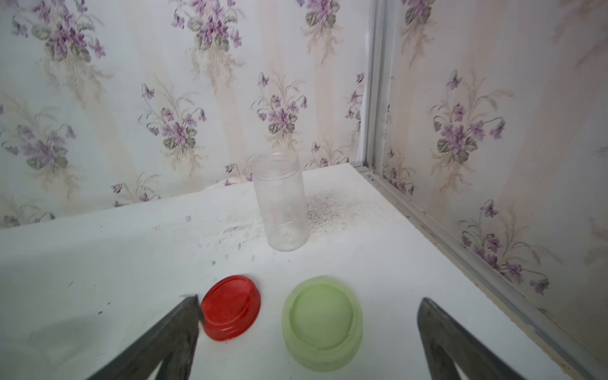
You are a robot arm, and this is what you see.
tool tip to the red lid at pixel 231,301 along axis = 9.3cm
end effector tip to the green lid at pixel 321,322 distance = 14.0cm
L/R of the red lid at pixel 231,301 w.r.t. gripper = left
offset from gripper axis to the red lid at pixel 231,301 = 8.3cm left / 11.8cm down
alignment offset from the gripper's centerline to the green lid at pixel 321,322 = 1.5cm right / 11.9cm down
